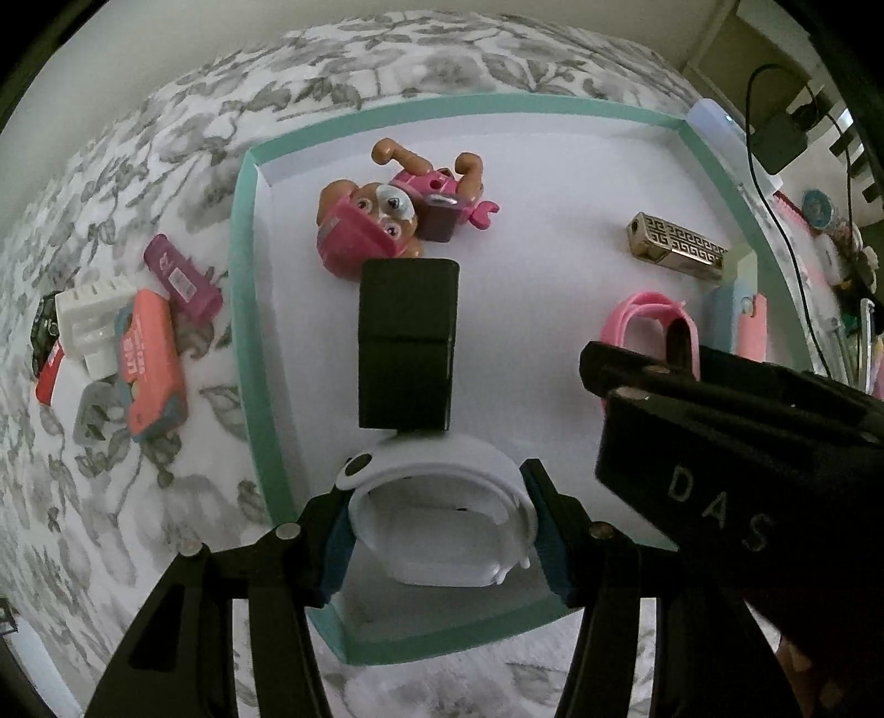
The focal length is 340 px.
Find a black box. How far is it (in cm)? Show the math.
Location: (408, 343)
Edge pixels: (402, 432), (410, 258)
Apparent size = √((410 - 402)² + (432 - 258)²) = 174 px
Real size ≈ 5.1 cm
Distance from the camera = focal length · real size / apparent size = 340 · 5.1 / 174 = 10.0 cm
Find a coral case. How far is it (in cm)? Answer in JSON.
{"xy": [152, 362], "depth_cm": 11.2}
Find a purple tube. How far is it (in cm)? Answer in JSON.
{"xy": [182, 279], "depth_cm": 13.0}
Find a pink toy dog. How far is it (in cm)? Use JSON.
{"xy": [387, 207], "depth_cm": 11.0}
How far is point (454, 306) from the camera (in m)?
0.097
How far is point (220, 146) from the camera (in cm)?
14.8
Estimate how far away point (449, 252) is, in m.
0.141
